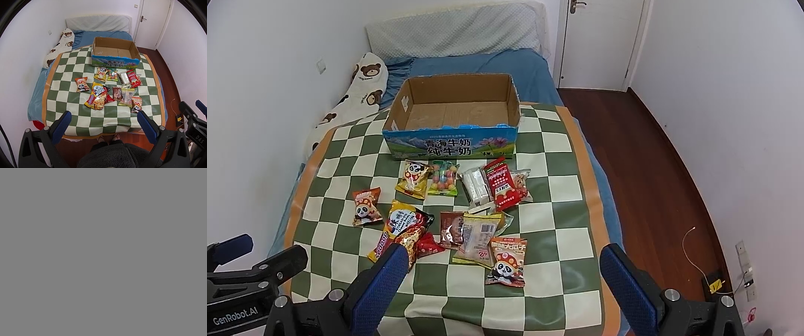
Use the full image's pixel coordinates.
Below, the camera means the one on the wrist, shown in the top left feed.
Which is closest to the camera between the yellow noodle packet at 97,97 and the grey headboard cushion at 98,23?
the yellow noodle packet
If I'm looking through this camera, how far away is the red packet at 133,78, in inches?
about 20.7 inches
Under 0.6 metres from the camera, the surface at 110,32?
nope
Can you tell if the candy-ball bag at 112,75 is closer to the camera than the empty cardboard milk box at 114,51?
yep
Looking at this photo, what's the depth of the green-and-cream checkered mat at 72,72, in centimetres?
about 52.0 centimetres
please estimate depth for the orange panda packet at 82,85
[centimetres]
about 47.9 centimetres
